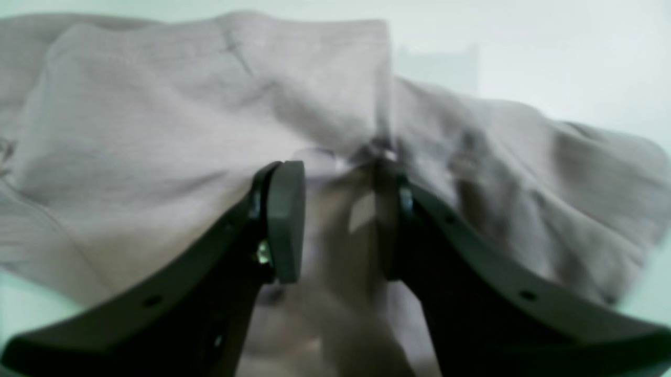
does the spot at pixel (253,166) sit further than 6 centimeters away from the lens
yes

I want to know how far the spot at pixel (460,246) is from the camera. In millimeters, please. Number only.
67

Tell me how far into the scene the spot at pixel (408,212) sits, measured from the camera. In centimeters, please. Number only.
8.5

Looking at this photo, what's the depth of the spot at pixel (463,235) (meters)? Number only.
0.071

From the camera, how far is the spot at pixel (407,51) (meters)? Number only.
0.136

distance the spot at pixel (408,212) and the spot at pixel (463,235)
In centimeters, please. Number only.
1.8

